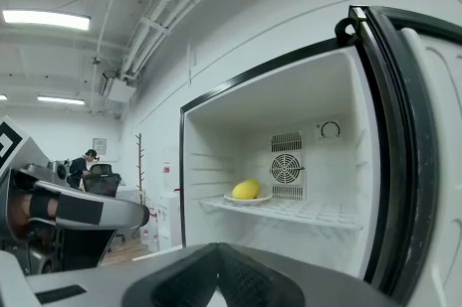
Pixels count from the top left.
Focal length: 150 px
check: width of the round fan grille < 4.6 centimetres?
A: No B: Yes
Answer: A
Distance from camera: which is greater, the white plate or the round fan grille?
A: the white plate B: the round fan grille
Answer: B
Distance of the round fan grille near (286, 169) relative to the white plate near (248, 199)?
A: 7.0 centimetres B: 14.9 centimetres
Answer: B
